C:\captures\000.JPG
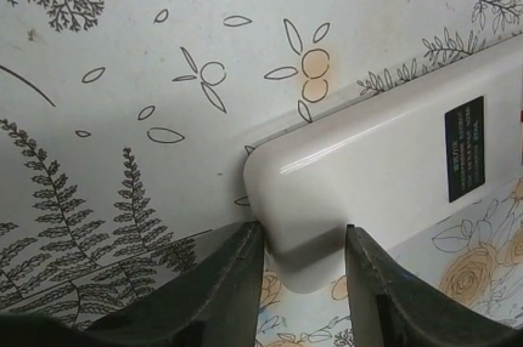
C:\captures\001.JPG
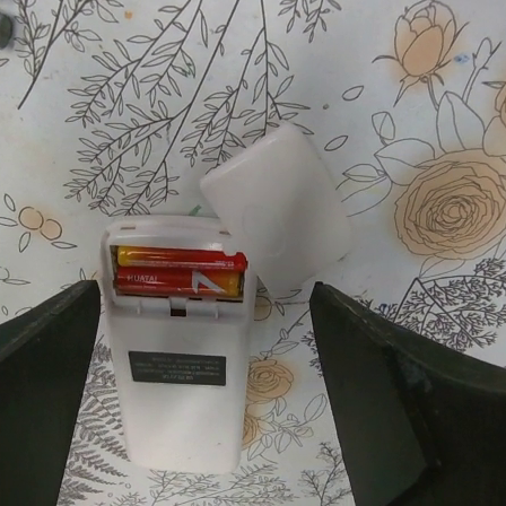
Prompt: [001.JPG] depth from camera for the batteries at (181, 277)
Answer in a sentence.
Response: Its depth is about 15.2 centimetres.

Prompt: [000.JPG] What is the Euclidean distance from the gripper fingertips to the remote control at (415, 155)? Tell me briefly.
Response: Close to 4.4 centimetres.

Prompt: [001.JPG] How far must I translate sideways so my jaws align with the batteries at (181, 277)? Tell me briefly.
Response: About 0.8 centimetres to the left.

